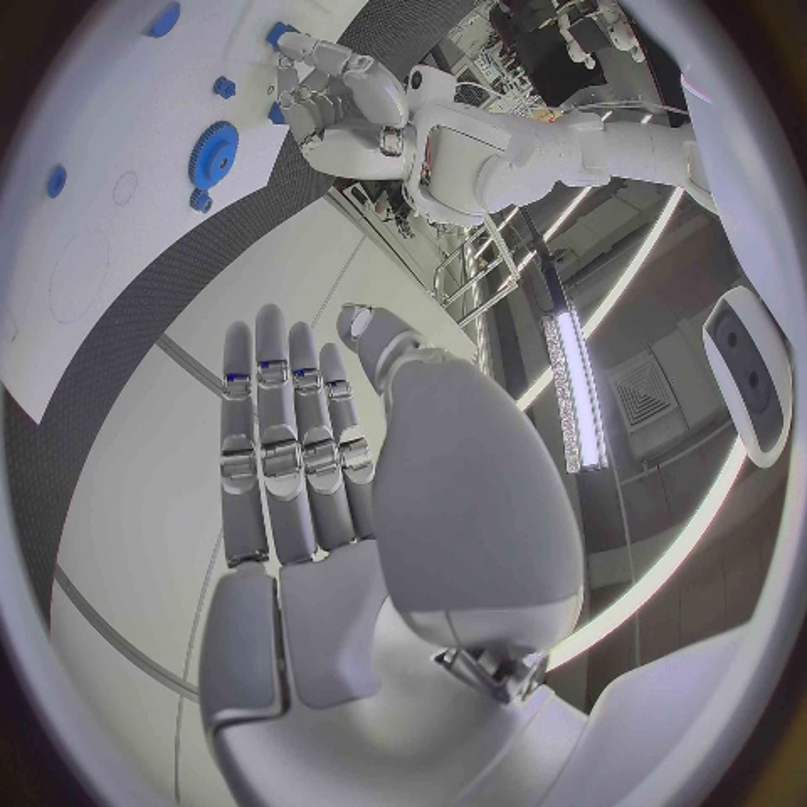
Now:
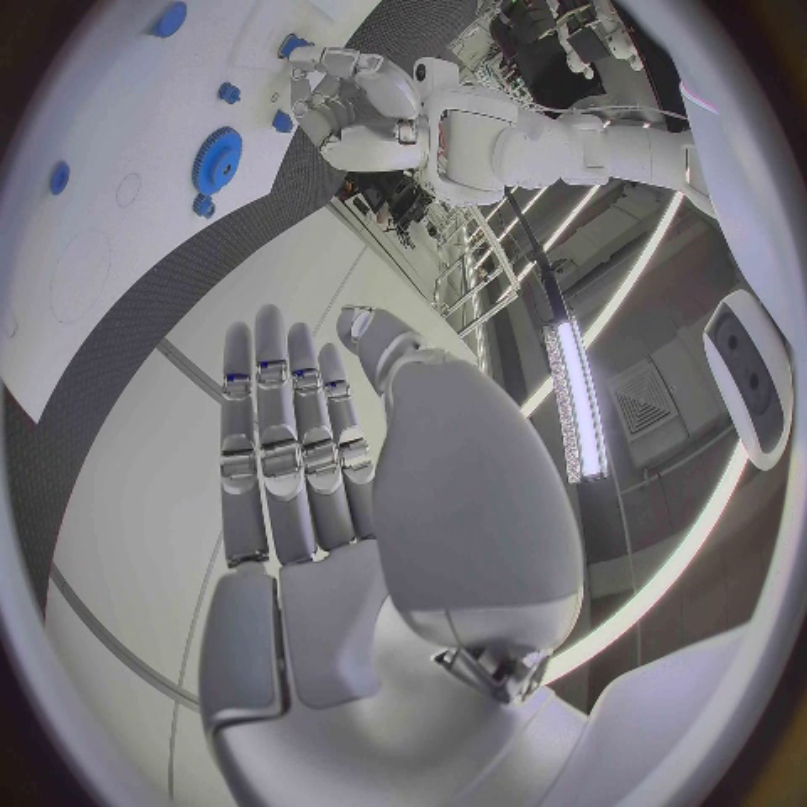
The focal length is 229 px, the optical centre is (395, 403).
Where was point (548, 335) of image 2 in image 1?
[548, 325]
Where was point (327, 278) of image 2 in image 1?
[325, 268]
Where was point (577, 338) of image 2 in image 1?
[577, 329]
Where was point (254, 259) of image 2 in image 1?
[252, 251]
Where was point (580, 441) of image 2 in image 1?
[580, 432]
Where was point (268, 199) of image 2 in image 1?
[265, 191]
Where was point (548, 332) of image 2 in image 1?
[548, 322]
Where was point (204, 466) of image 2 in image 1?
[205, 460]
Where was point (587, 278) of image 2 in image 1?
[588, 268]
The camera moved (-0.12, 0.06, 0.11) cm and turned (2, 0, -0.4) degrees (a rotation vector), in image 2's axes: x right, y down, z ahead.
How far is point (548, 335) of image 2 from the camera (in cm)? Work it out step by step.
In image 1: (548, 325)
Lens distortion: too large to triangulate
Depth by eye ≈ 58.5 cm
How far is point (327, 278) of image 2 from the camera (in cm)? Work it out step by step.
In image 1: (325, 268)
Lens distortion: too large to triangulate
Depth by eye ≈ 122.1 cm
